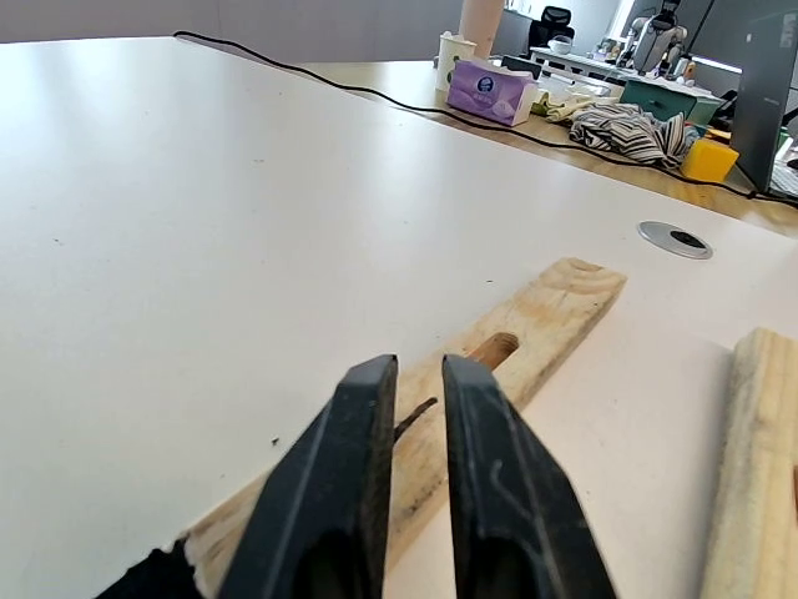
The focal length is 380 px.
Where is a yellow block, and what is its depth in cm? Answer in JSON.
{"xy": [711, 161], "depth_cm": 54.2}
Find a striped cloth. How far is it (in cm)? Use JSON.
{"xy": [625, 130], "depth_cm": 57.2}
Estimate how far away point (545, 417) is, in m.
0.150
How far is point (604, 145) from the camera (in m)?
0.586
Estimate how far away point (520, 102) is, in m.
0.589
